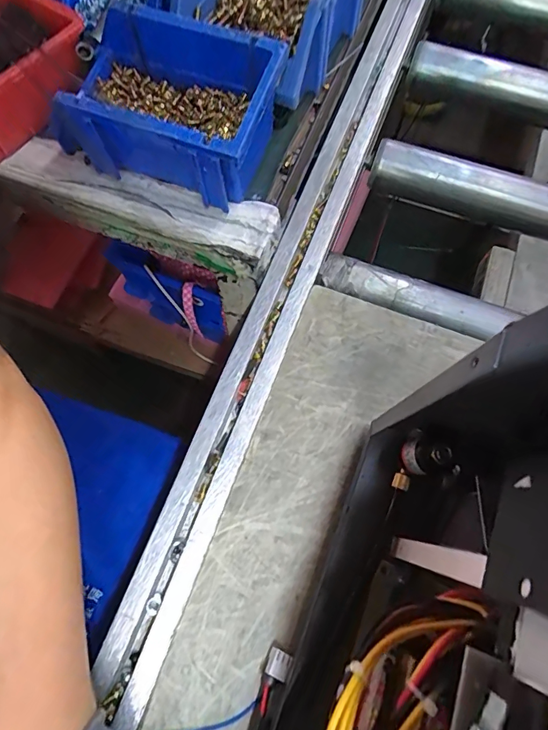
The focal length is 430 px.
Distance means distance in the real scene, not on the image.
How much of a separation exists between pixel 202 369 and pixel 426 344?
428 millimetres

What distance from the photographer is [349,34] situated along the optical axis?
42.0 cm

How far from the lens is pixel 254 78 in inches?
12.76

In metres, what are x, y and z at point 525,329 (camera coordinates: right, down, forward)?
(0.079, -0.011, 0.134)

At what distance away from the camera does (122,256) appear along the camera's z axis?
52.8 centimetres

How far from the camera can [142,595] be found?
28.0cm

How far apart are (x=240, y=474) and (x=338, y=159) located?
315 mm

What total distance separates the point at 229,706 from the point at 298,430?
0.566 feet

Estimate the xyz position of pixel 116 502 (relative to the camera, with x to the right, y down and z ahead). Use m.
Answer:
(-0.146, 0.128, 0.399)

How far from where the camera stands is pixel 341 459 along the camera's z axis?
0.308 metres

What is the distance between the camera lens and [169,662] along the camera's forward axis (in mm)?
267

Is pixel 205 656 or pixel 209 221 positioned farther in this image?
pixel 209 221

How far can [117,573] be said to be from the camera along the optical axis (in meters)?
0.366

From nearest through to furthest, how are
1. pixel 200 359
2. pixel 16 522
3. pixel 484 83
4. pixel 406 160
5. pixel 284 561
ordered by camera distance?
pixel 16 522 < pixel 284 561 < pixel 406 160 < pixel 484 83 < pixel 200 359

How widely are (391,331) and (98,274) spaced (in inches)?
20.56

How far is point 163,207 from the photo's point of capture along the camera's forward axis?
0.348 metres

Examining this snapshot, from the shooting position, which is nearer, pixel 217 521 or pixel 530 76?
pixel 217 521

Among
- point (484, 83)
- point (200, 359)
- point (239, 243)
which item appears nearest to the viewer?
point (239, 243)

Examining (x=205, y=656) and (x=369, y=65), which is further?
(x=369, y=65)

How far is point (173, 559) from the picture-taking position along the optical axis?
11.60 inches

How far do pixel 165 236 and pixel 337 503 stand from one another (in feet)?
0.800

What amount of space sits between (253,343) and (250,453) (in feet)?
0.282

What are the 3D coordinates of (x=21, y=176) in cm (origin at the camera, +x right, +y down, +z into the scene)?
(-21.1, -15.8, 35.6)
